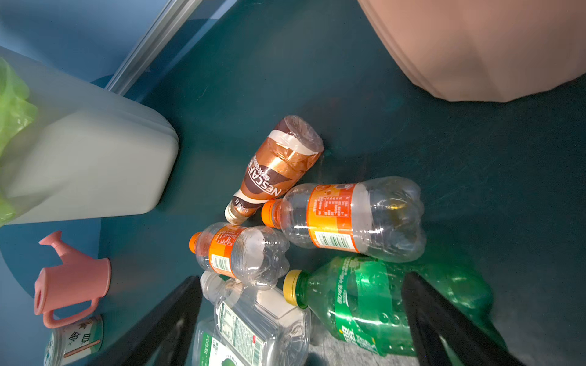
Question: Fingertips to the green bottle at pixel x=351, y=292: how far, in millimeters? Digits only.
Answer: 84

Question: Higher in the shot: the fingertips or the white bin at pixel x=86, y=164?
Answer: the white bin at pixel x=86, y=164

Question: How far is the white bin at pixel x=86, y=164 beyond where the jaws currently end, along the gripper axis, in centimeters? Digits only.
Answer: 22.5

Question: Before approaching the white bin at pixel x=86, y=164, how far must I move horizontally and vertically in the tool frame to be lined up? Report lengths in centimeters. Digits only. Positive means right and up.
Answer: -31.4, -4.6

